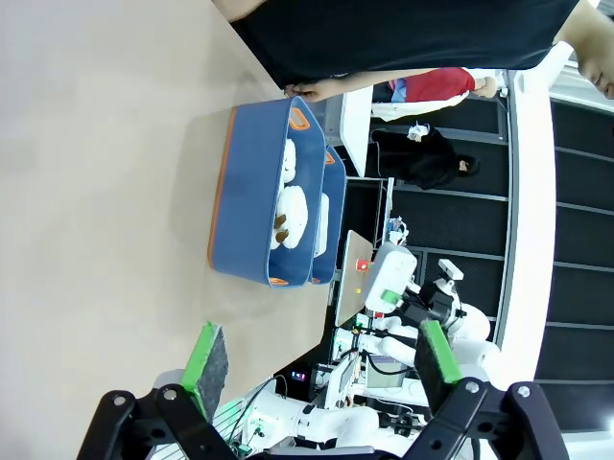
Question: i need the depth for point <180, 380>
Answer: That's 103 millimetres.

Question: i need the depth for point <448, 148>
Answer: That's 2741 millimetres.

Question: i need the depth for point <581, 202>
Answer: That's 3313 millimetres.

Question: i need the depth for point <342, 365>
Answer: That's 2112 millimetres.

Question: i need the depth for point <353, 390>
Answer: That's 2682 millimetres.

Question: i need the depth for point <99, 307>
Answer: That's 293 millimetres.

